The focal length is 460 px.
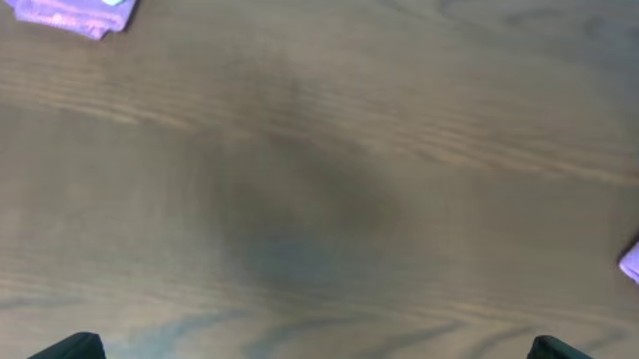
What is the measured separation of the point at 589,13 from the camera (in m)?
0.709

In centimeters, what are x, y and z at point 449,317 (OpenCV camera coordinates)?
(13.1, 14.0, 45.6)

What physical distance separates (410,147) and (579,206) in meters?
0.221

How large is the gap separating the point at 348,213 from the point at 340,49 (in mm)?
216

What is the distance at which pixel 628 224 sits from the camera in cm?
55.6

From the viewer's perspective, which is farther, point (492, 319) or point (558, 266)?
point (558, 266)

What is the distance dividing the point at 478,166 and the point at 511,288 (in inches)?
5.69

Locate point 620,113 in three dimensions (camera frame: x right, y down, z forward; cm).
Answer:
(41.4, -9.0, 63.2)

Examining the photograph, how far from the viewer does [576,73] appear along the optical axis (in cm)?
64.6

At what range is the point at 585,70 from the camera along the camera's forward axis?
0.653 metres

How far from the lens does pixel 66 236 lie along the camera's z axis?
408mm

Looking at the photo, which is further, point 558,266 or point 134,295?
point 558,266

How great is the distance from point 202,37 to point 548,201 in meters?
0.453

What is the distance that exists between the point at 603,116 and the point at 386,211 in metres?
0.360

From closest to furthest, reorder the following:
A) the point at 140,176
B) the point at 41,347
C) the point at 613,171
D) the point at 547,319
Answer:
the point at 41,347 → the point at 140,176 → the point at 547,319 → the point at 613,171

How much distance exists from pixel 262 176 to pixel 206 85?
12.5 centimetres

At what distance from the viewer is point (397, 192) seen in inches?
19.80

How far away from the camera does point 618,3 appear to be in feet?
2.411

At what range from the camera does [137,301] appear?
398mm

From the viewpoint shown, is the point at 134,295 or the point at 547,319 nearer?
the point at 134,295

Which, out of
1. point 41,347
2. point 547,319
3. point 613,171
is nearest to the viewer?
point 41,347

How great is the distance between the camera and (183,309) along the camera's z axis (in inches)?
15.89

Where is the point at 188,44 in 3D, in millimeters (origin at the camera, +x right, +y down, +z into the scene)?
(-151, -155, 524)
